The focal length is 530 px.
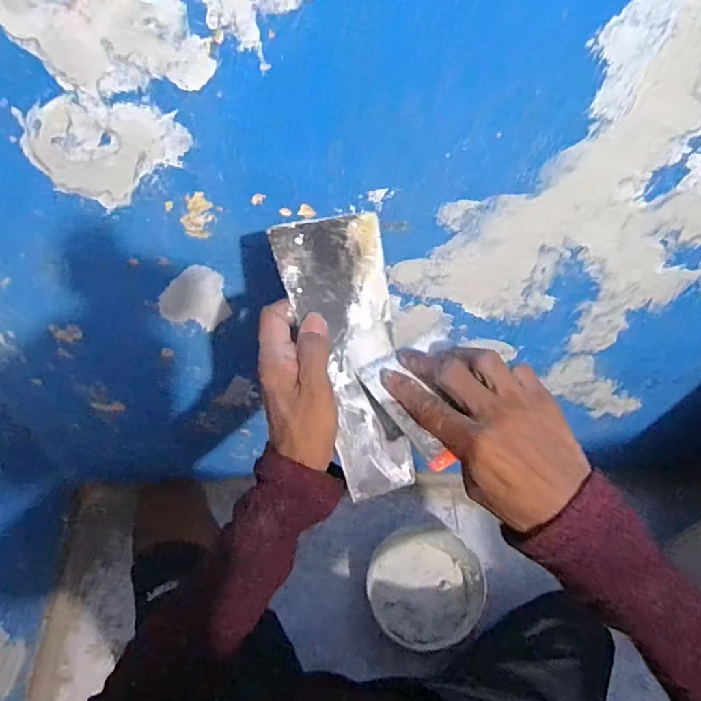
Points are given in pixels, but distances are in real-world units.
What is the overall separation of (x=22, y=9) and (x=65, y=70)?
3.9 cm

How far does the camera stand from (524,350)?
658 millimetres

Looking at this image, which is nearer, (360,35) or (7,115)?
(360,35)

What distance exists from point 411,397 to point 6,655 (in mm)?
764

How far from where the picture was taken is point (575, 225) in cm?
48.6

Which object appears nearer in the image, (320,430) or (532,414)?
(532,414)

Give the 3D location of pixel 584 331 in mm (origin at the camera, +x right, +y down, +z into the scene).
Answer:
(278, -22, 626)

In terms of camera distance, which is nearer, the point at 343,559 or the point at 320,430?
the point at 320,430

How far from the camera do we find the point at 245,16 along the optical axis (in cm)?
33.3

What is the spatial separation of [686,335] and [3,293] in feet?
2.57

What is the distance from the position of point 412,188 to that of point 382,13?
0.14 meters

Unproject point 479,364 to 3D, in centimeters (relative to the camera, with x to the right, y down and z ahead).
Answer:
(8.6, 0.9, 35.0)

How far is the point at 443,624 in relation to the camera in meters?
0.84

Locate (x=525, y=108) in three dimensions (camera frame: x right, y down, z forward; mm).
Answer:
(130, -179, 390)

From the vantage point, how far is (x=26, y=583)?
29.98 inches

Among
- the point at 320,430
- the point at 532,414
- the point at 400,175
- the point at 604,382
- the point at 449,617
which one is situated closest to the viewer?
the point at 532,414

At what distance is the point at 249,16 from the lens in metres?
0.33

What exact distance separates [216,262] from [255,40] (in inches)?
8.55

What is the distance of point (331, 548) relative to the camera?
0.94 metres

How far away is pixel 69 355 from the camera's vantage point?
63.9cm

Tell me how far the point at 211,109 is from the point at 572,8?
25.0 centimetres

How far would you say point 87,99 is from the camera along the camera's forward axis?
37.2 centimetres

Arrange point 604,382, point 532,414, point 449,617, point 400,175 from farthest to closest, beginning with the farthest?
point 449,617 → point 604,382 → point 400,175 → point 532,414
